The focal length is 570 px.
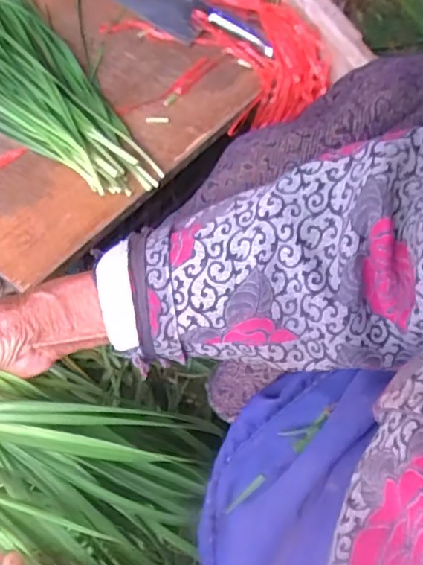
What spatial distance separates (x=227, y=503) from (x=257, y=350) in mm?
110

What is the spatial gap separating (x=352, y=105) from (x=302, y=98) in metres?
0.362

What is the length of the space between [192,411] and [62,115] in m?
0.394

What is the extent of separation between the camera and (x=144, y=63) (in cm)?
77.9

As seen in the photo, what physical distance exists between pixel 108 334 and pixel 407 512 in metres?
0.217

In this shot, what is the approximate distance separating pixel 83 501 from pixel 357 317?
0.236 m

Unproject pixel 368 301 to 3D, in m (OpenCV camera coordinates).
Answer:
(0.099, 0.013, 0.370)

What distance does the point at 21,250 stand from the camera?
635mm

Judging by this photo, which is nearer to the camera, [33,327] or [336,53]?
[33,327]

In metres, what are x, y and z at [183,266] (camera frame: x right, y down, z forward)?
(-0.018, -0.009, 0.374)

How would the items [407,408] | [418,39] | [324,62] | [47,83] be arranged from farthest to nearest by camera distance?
[418,39] > [324,62] > [47,83] > [407,408]

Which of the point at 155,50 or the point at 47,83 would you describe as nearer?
the point at 47,83

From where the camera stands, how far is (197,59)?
78.8 cm

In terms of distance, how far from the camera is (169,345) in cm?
38.7

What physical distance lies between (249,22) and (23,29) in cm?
30.3

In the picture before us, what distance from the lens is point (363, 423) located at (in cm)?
36.4

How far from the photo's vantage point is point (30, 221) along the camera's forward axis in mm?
652

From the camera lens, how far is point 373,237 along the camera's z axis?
349 mm

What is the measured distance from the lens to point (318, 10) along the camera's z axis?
74.3 cm

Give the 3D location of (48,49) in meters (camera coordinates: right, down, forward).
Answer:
(-0.213, -0.300, 0.759)

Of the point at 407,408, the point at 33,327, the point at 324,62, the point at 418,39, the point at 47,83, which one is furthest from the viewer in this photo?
the point at 418,39

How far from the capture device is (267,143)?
0.464 meters

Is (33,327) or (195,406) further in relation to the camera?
(195,406)
